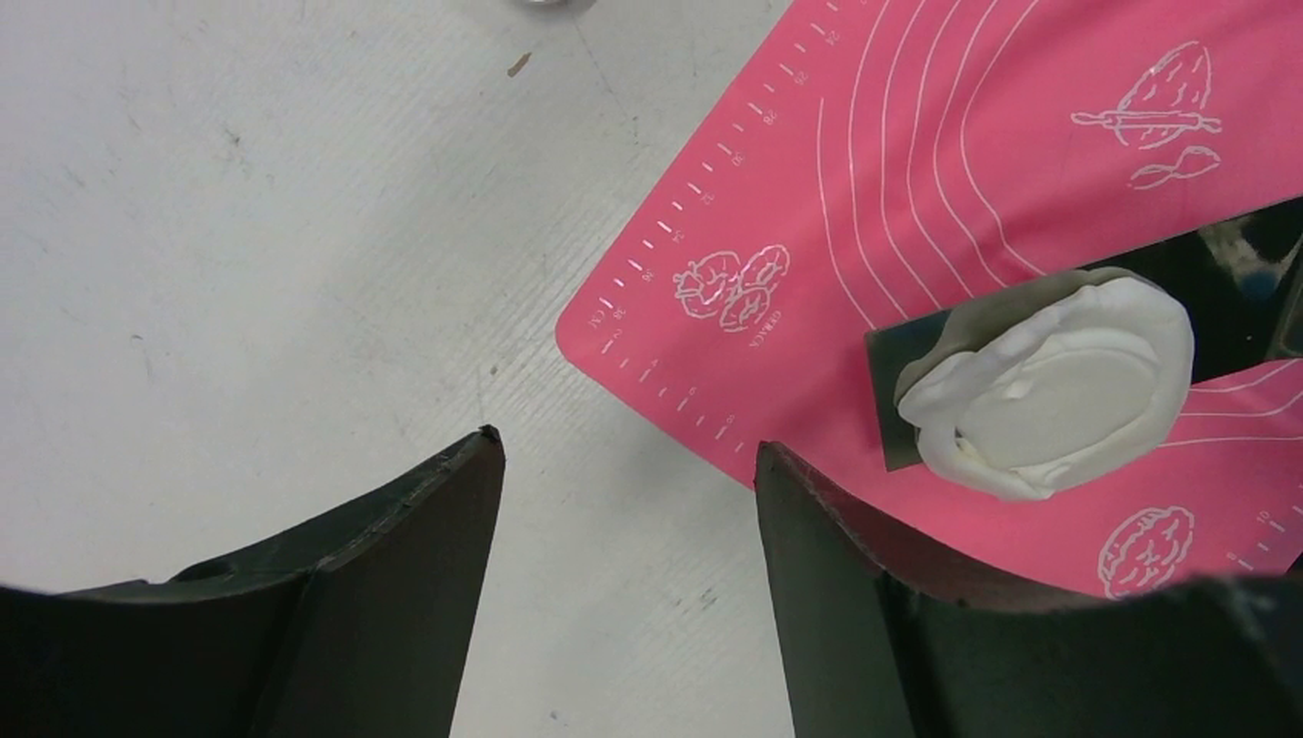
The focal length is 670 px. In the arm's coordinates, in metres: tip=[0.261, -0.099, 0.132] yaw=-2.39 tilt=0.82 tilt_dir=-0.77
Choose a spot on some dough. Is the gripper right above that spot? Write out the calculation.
Dough: pixel (1042, 392)
Where the gripper would land: (654, 397)
Gap right in the picture: about 0.123 m
Gap up in the picture: about 0.010 m
Picture right, in the arm's axes = (cos(yaw), sin(yaw)) = (cos(-2.39), sin(-2.39)) = (-0.731, -0.683)
Picture up, in the arm's axes = (-sin(yaw), cos(yaw)) = (0.683, -0.731)
Move = gap right * picture right + gap up * picture up = 0.123 * (-0.731, -0.683) + 0.010 * (0.683, -0.731) = (-0.083, -0.091) m
Target = tip + move = (0.261, -0.099) + (-0.083, -0.091) = (0.178, -0.190) m
Length of the move = sqrt((-0.083)^2 + (-0.091)^2) = 0.123 m
Lined up (within 0.02 m)? 0.123 >= 0.02, so no
